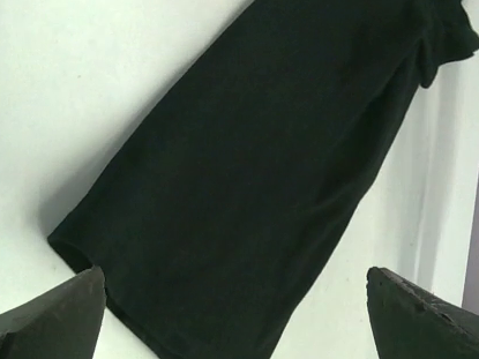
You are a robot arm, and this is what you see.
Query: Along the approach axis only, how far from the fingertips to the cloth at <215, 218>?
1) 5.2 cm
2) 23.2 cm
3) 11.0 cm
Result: 3
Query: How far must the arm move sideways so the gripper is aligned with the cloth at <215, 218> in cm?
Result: Left by 1.3 cm
